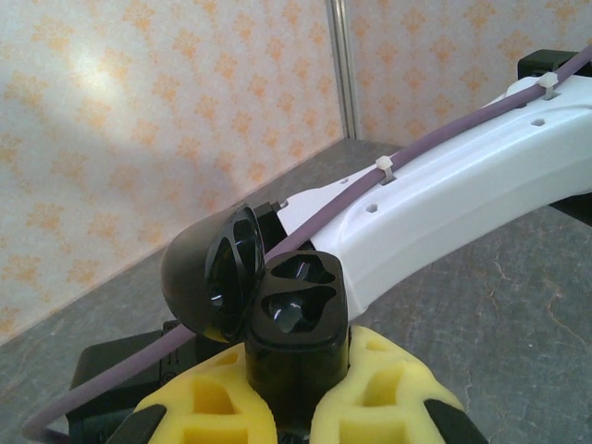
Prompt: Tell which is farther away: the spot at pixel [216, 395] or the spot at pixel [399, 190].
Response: the spot at pixel [399, 190]

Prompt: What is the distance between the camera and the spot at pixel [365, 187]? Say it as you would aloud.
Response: nineteen centimetres

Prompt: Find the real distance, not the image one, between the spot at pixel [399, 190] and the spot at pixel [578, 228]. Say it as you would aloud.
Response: fifty-five centimetres

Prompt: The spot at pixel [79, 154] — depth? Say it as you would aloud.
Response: sixty-two centimetres

